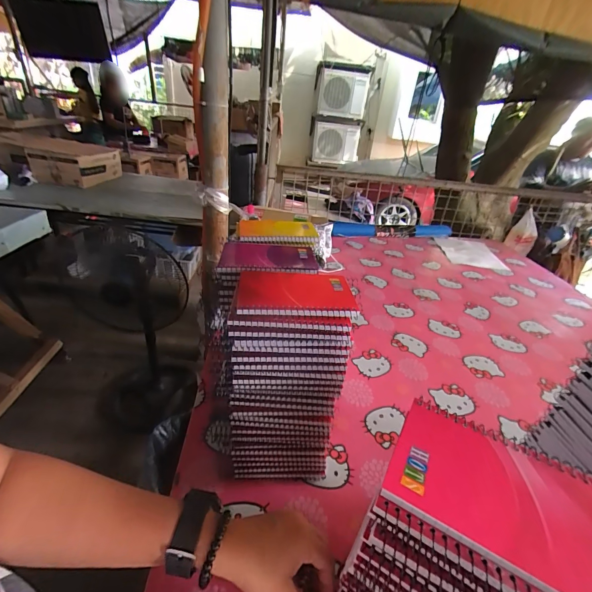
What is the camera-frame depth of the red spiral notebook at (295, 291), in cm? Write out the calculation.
Edges: (234, 293), (354, 297)
Actual span parallel to the image plane ≈ 14.1 cm
Span in pixels = √((354 − 234)² + (297 − 293)²) = 120 px
Focal length ≈ 320 px
Distance = focal length × actual span ÷ span in pixels = 320 × 14.1 ÷ 120 = 37.6 cm
